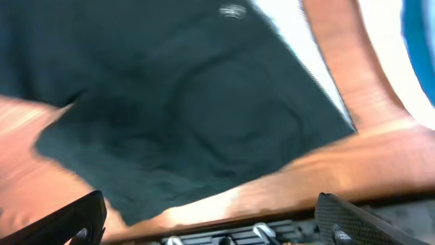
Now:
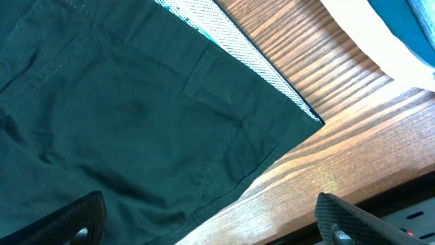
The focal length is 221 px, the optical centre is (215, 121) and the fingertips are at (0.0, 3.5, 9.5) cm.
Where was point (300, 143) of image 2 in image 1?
[334, 142]
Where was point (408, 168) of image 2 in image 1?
[408, 180]
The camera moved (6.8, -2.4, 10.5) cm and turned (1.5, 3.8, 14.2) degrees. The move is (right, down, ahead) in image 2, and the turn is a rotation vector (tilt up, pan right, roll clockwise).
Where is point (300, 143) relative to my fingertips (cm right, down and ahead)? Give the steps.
Same point in image 1: (334, 142)
Lens distortion: small
Corrected for the turn = (334, 142) rotated by (-1.5, -3.8, -14.2) degrees = (318, 120)
Parallax in y = 120 - 143 = -23 px
Pixels from centre = 120 - 121 = -1 px
Depth = (focal length × move down - pixels from centre × move ahead) / parallax = (221 × (-2.4) - (-1) × 10.5) / (-23) = (-530.4 - (-10.5)) / (-23) = -519.9 / (-23) = 22.6 cm
Right of the camera = (x - centre x) × depth / focal length = (300 - 215) × 22.6 / 221 = 8.7 cm
Down from the camera = (y - centre y) × depth / focal length = (143 - 121) × 22.6 / 221 = 2.2 cm
From the fingertips = (right, down, depth) - fingertips = (8.7, 2.2, 22.6) - (0.0, 3.5, 9.5) = (8.7, -1.3, 13.1) cm
Is that point where the fingertips would close? no
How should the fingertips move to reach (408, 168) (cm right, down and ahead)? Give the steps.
Same point in image 1: (408, 180)
Lens distortion: small
Corrected for the turn = (408, 180) rotated by (-1.5, -3.8, -14.2) degrees = (393, 138)
Parallax in y = 138 - 168 = -30 px
Pixels from centre = 138 - 121 = 17 px
Depth = (focal length × move down - pixels from centre × move ahead) / parallax = (221 × (-2.4) - 17 × 10.5) / (-30) = (-530.4 - 178.5) / (-30) = -708.9 / (-30) = 23.6 cm
Right of the camera ≈ 20.8 cm
Down from the camera ≈ 5.0 cm
From the fingertips = (right, down, depth) - fingertips = (20.8, 5.0, 23.6) - (0.0, 3.5, 9.5) = (20.8, 1.5, 14.1) cm
Is that point where the fingertips would close? no
